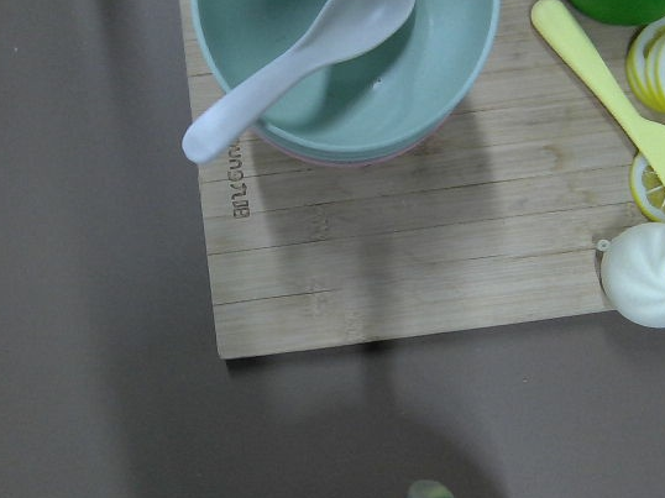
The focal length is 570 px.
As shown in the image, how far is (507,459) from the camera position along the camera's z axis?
13.61 inches

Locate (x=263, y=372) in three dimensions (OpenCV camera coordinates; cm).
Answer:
(-4.2, 7.7, 35.6)

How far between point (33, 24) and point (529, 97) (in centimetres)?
32.2

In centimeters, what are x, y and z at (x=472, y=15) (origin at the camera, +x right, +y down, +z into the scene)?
(6.5, -10.9, 26.4)

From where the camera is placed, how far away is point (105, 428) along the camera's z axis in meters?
0.359

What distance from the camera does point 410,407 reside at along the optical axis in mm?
350

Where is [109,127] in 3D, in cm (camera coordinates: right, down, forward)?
(-14.3, -7.8, 37.0)

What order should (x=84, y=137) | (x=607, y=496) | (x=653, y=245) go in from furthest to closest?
(x=84, y=137)
(x=607, y=496)
(x=653, y=245)

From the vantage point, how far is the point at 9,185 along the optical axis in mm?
371

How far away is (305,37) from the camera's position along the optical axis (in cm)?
26.9

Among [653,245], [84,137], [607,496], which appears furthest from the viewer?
[84,137]

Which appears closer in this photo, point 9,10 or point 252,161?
point 252,161

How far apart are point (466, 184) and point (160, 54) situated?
0.213 m

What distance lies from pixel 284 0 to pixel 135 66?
129mm

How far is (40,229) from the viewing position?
368 mm

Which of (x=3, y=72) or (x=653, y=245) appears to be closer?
(x=653, y=245)

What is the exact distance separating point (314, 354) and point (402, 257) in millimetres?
81

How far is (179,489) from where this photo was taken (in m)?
0.354

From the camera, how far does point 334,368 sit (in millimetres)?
354

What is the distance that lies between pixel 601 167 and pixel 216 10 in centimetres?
23.8

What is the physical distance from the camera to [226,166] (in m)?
0.353

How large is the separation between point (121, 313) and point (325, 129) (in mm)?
180

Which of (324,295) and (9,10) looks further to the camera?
(9,10)
